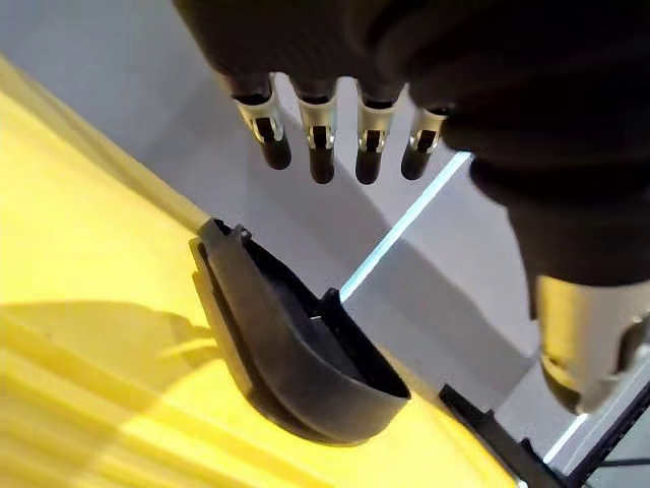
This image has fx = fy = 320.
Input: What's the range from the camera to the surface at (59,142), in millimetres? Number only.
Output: 273
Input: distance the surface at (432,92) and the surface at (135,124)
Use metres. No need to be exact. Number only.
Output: 0.82
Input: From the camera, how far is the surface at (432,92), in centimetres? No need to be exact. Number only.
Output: 6
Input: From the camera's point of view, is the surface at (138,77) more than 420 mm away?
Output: yes
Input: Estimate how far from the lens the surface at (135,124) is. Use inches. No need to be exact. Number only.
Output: 27
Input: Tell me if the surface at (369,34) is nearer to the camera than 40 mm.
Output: no
